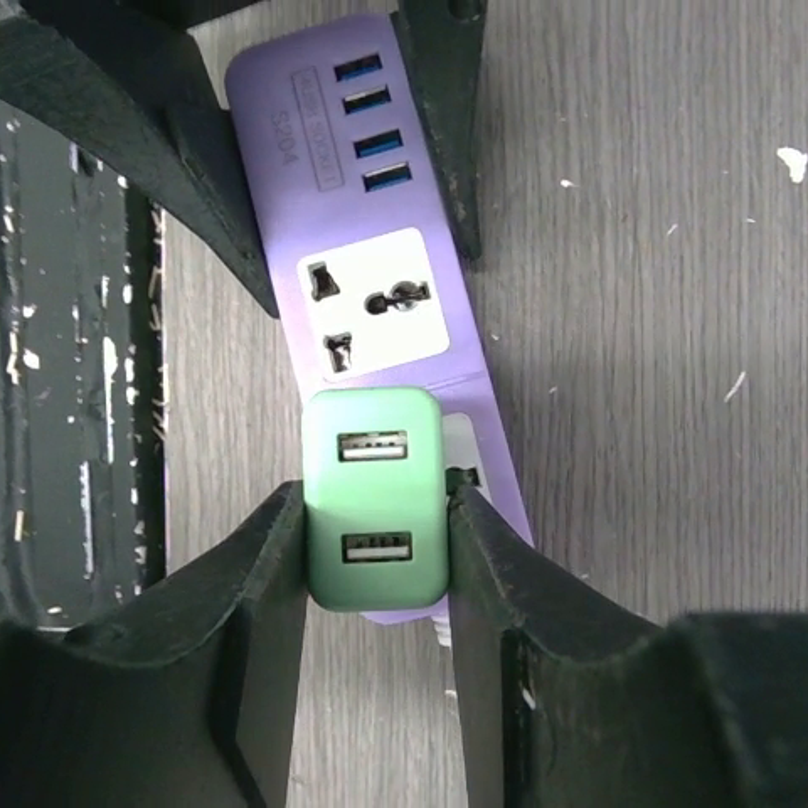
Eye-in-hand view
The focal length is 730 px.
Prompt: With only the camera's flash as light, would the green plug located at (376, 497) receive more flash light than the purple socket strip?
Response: Yes

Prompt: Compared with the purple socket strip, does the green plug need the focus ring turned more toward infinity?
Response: No

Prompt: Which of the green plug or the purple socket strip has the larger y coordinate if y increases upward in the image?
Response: The purple socket strip

